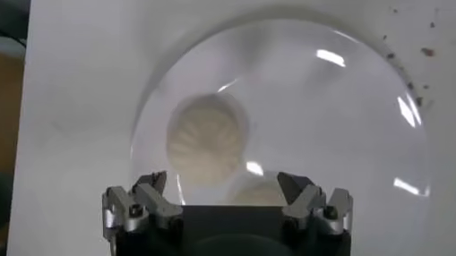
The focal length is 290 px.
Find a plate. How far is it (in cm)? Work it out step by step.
Location: (316, 96)
Edges: (160, 80), (429, 181)
Size in pixels = √((429 - 160)² + (181 - 80)²) = 287 px
Real size ≈ 31.4 cm
Depth = focal length × real size / size in pixels = 290 × 31.4 / 287 = 31.7 cm
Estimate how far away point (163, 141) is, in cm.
31.8
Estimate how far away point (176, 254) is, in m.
0.128
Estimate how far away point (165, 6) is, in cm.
32.6
